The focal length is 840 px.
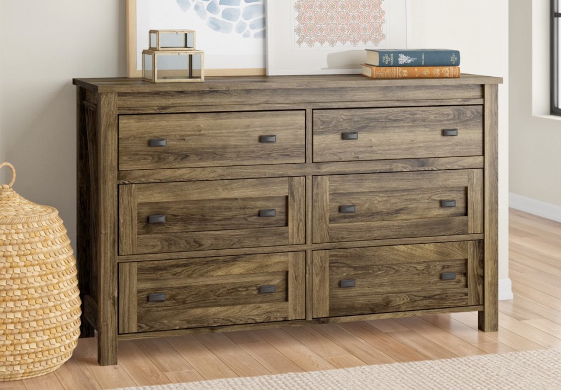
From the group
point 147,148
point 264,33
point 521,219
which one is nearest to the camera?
point 147,148

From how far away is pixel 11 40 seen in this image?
290cm

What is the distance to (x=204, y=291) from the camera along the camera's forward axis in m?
2.81

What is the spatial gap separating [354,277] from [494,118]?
2.49 feet

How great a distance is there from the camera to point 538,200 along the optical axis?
213 inches

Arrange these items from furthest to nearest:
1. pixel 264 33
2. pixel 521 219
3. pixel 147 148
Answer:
pixel 521 219 → pixel 264 33 → pixel 147 148

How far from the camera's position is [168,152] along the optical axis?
8.86 ft

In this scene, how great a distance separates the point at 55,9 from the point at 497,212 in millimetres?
1741

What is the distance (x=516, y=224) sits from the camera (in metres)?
5.07

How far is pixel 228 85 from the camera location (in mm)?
2709

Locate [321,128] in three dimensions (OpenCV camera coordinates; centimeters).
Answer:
(14, -23, 284)

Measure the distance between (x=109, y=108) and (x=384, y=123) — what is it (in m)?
0.94

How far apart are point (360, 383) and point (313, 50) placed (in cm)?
132

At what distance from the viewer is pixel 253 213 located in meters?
2.82

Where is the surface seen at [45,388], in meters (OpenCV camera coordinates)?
(-0.72, 0.59, 2.55)

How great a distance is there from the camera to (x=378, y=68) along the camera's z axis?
3.01 meters

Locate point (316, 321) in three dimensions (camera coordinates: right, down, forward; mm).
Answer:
(128, 444, 2941)

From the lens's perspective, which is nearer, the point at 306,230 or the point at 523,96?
the point at 306,230

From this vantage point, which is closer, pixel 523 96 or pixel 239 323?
pixel 239 323

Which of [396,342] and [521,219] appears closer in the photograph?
[396,342]

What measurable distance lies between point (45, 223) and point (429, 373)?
1303 mm

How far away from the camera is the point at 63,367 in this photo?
2.72 m

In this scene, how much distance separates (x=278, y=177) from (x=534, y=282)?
158cm
